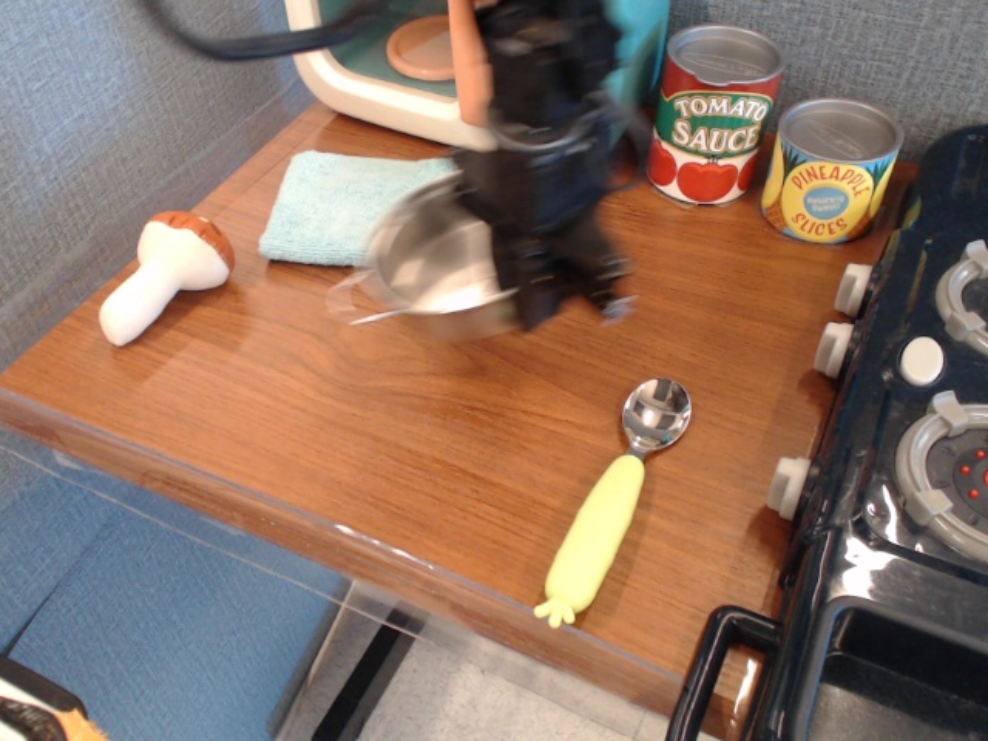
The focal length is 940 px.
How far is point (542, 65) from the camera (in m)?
0.324
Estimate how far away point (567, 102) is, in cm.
34.0
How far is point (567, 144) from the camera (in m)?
0.346
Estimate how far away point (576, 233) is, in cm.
37.9
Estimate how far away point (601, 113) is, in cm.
35.9
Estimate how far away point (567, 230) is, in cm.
38.1
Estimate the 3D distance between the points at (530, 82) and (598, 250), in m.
0.074
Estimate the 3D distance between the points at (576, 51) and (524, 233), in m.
0.087
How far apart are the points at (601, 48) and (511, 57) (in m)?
0.031
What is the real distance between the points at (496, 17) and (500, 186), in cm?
6.7
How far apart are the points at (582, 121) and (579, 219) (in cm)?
4.5
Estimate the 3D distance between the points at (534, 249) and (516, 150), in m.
0.062
